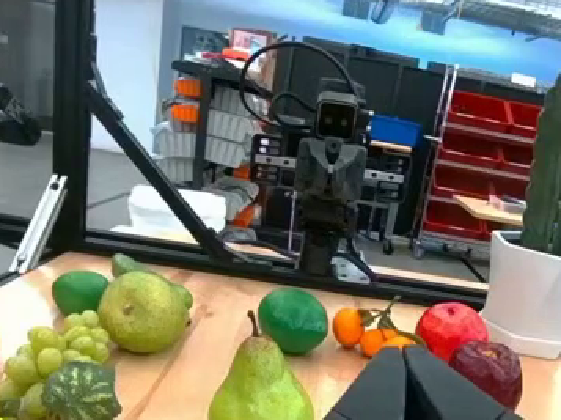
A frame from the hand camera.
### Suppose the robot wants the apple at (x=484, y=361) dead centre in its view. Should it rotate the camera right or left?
right

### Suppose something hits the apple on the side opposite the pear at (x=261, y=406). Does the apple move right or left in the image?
left

